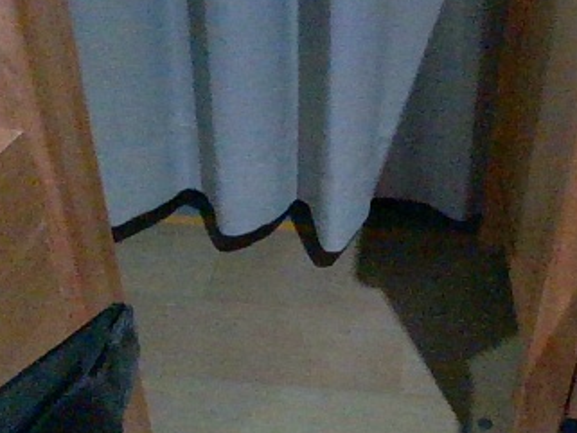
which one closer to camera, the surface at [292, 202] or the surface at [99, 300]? The surface at [99, 300].
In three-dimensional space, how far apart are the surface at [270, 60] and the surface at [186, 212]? About 33.3 centimeters.
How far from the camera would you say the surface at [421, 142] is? About 91.8 centimeters.
